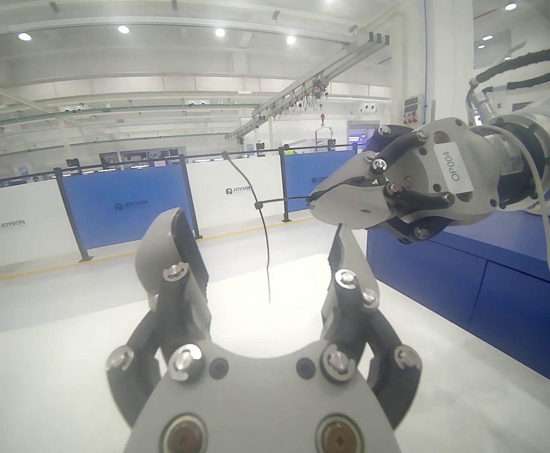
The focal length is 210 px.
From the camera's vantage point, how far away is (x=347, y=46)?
3.826 metres

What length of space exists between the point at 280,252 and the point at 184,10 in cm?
426.7

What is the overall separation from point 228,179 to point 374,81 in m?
4.497

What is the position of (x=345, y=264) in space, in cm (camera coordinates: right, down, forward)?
(3.6, 1.8, 9.3)

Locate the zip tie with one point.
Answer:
[263, 222]

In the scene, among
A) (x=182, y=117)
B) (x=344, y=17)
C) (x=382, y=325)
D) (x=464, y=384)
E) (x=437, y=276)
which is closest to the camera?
(x=382, y=325)

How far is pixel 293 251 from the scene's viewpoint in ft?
7.763

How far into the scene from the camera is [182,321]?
0.243 ft

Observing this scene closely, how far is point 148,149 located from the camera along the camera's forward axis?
4545 mm

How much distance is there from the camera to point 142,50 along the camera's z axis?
3.824 metres

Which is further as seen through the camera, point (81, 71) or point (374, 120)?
point (374, 120)

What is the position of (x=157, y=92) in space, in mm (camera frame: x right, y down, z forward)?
(-2452, -3006, 4444)

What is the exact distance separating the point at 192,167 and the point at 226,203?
2.256ft

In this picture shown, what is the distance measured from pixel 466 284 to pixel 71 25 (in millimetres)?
5361

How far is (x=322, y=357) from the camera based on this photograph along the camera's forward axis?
0.060 meters

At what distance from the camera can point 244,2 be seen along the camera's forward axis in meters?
3.269

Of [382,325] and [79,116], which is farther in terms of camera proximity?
[79,116]

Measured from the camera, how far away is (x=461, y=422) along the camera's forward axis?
0.701 feet
